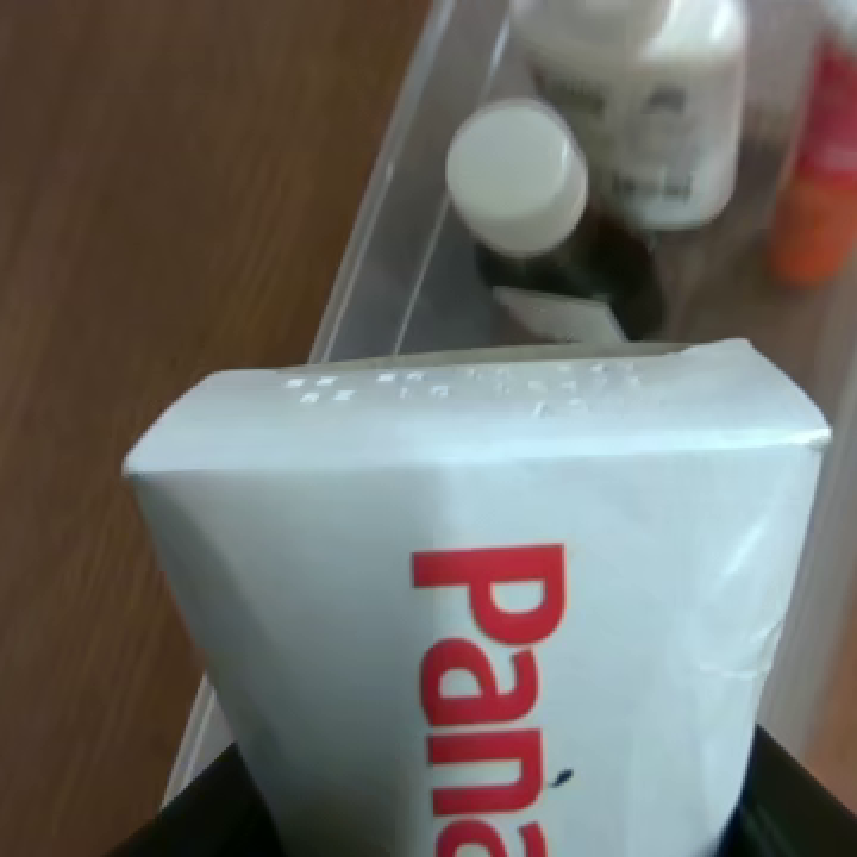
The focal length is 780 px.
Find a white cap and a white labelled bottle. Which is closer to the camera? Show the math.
White cap: pixel (517, 170), depth ~ 16.9 cm
White labelled bottle: pixel (639, 60), depth ~ 19.0 cm
Comparison: 16.9 < 19.0
Closer: white cap
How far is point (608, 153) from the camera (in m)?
0.218
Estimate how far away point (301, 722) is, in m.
0.061
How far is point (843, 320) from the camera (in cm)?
25.8
